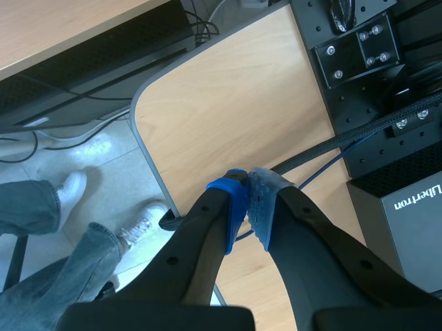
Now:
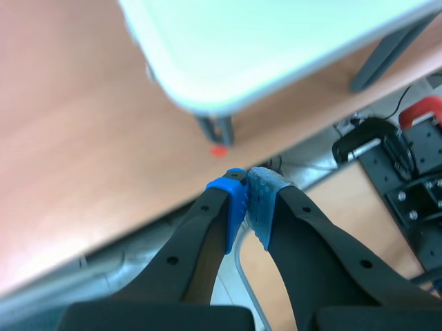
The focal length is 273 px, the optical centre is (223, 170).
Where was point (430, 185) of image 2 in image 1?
[364, 36]
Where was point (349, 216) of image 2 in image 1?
[269, 74]
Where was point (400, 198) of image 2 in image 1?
[328, 52]
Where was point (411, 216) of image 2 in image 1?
[336, 75]
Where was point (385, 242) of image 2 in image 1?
[302, 107]
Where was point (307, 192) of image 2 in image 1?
[222, 39]
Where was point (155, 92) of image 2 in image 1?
out of view
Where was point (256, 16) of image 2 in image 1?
out of view
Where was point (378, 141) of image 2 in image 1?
out of view
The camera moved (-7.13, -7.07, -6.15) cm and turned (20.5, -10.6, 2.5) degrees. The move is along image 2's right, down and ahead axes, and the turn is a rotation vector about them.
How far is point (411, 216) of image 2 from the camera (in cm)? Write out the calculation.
Match in image 1: (336, 75)
Lens distortion: small
Corrected for the turn = (336, 75) rotated by (-20.5, 10.6, -2.5) degrees = (389, 166)
Disparity in y = 166 - 216 = -50 px
Pixels from centre = 166 - 170 = -4 px
Depth = (focal length × move down - pixels from centre × move ahead) / disparity = (273 × (-7.07) - (-4) × (-6.15)) / (-50) = (-1930.11 - 24.6) / (-50) = -1954.71 / (-50) = 39.1 cm
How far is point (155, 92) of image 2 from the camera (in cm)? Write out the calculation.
Match in image 1: out of view, so can't triangulate
Depth ≈ 48.4 cm
